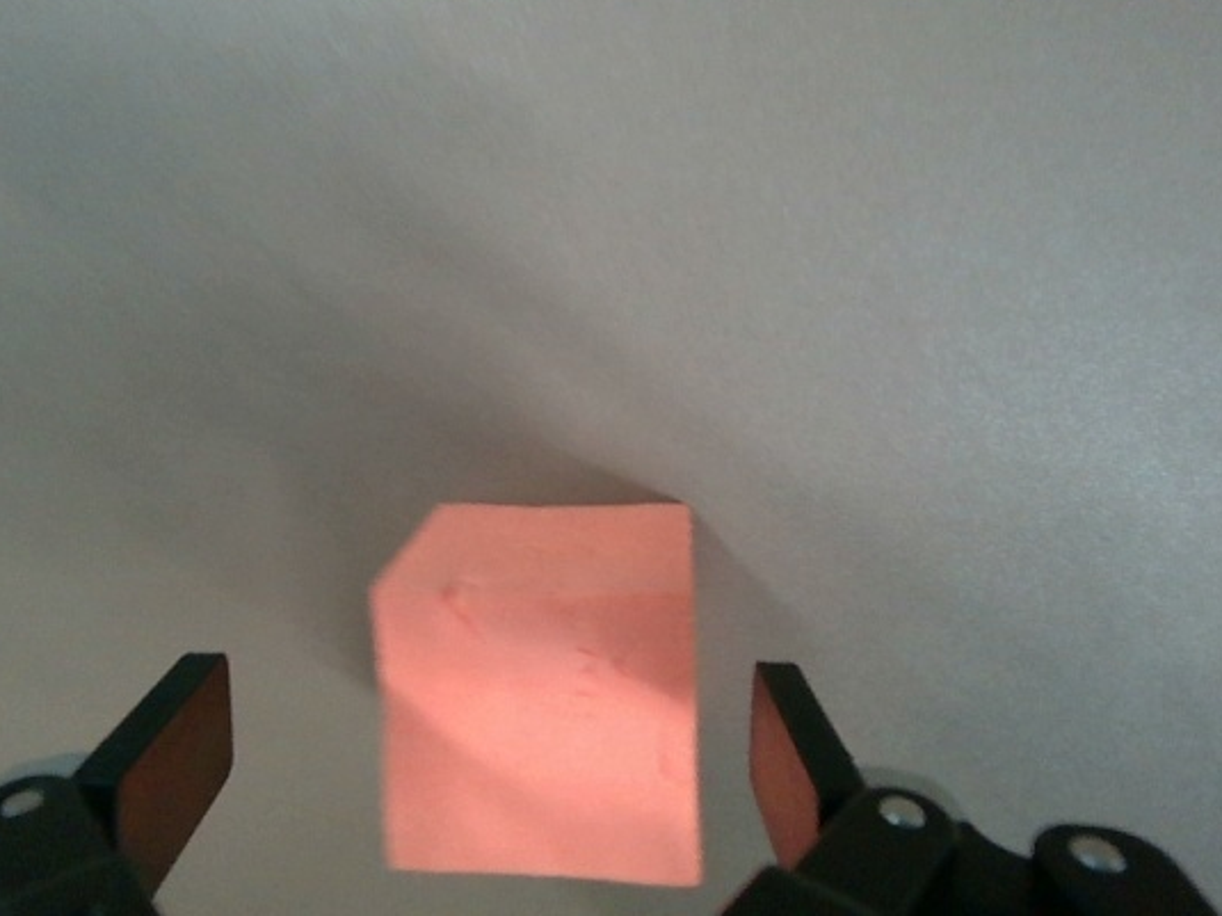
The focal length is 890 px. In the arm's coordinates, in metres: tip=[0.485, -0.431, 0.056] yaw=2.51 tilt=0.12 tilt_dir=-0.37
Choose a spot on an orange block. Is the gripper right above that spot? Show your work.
Orange block: at (533, 629)
Spot straight below the gripper: (497, 699)
Error right in the image ≈ 0.006 m
Error up in the image ≈ 0.013 m
Image right, in the arm's axes = (cos(yaw), sin(yaw)) = (cos(2.51), sin(2.51)) = (-0.807, 0.590)
Image up, in the arm's axes = (-sin(yaw), cos(yaw)) = (-0.590, -0.807)
Move = error right · image right + error up · image up = 0.006 · (-0.807, 0.590) + 0.013 · (-0.590, -0.807) = (-0.013, -0.007) m
Target = tip + move = (0.485, -0.431) + (-0.013, -0.007) = (0.472, -0.438) m
Length of the move = √((-0.013)² + (-0.007)²) = 0.015 m
Lined up (within 0.02 m)? 0.015 < 0.02, so yes
